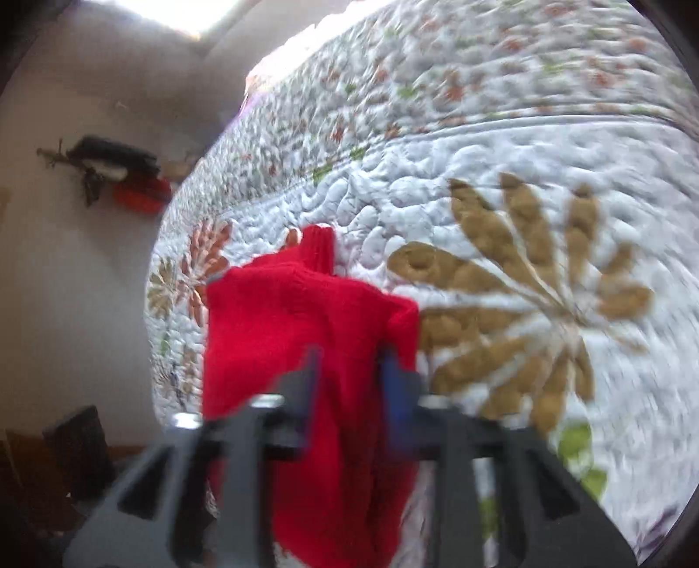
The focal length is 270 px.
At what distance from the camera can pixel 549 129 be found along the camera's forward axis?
93 millimetres

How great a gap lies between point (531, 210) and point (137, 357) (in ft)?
7.946

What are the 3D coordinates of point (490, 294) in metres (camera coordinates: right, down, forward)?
(0.065, 0.003, 0.112)

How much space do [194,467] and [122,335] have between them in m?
2.309

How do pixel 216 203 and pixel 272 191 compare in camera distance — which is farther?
pixel 216 203

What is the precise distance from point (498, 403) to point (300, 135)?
0.822 feet

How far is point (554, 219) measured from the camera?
0.309 ft

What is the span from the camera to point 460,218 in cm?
12.4

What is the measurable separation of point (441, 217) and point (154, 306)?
57.4 cm

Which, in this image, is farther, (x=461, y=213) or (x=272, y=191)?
(x=272, y=191)

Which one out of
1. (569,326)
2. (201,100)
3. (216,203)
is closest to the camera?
(569,326)

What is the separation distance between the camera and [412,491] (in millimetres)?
116

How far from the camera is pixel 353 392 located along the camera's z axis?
10.7cm

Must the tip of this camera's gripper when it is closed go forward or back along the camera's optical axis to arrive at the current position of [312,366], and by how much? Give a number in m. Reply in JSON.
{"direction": "back", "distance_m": 0.031}

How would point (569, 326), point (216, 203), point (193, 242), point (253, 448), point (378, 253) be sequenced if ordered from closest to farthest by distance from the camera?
point (253, 448), point (569, 326), point (378, 253), point (216, 203), point (193, 242)

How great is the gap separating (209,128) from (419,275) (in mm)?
2649

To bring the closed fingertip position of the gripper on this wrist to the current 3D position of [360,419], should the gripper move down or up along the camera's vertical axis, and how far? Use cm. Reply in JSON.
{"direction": "down", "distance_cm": 2.1}

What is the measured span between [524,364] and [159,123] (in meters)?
2.866

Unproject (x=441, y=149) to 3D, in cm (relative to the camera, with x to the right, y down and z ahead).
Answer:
(5.2, -8.0, 13.5)

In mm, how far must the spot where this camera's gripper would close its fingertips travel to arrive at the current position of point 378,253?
63

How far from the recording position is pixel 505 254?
0.356 feet

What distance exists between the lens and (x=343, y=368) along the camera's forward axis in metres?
0.109

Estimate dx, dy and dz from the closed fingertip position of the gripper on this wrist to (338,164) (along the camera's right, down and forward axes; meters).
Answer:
(-0.010, -0.126, 0.054)

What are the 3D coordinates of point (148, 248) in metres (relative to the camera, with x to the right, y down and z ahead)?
(-1.671, -0.313, 1.735)

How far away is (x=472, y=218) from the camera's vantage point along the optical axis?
120 millimetres

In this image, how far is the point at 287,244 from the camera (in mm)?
218

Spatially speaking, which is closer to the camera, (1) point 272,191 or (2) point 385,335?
(2) point 385,335
